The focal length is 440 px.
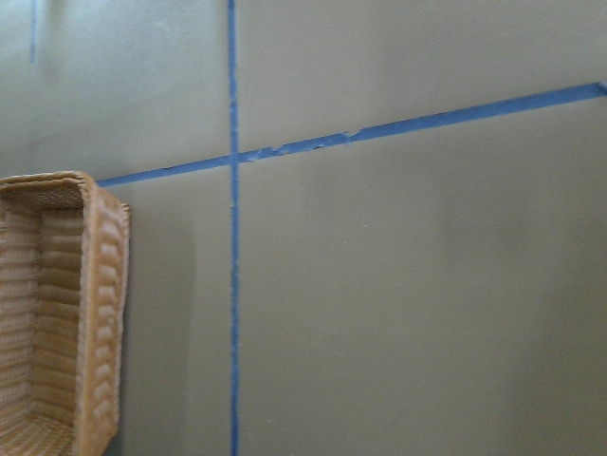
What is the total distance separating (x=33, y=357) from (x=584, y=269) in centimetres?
61.5

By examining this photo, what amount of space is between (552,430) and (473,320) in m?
0.087

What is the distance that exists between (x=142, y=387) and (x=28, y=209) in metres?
0.265

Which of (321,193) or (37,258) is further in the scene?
(37,258)

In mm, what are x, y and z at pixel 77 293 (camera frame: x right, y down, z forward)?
(-284, 83, 548)

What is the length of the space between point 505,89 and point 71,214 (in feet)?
1.644

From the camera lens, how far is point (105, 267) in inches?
18.26

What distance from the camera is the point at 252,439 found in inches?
18.25

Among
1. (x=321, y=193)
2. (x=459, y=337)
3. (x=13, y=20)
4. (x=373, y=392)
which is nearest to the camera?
(x=459, y=337)

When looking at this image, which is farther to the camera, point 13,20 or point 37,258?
point 13,20

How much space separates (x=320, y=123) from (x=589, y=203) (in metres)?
0.239

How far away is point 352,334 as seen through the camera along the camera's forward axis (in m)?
0.399

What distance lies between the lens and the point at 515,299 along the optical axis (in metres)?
0.316

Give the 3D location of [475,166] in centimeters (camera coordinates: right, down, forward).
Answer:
(13.2, -4.6, 33.6)

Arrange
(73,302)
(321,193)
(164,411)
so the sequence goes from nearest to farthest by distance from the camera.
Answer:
(321,193) < (164,411) < (73,302)

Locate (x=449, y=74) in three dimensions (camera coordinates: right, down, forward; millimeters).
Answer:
(117, -122, 352)

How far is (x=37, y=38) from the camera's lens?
2.233 feet

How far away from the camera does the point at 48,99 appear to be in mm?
650

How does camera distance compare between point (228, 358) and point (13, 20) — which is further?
point (13, 20)

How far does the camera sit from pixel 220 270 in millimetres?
464

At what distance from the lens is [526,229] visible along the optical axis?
313 millimetres

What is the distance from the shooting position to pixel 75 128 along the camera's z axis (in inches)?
23.81

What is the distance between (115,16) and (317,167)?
1.209 feet
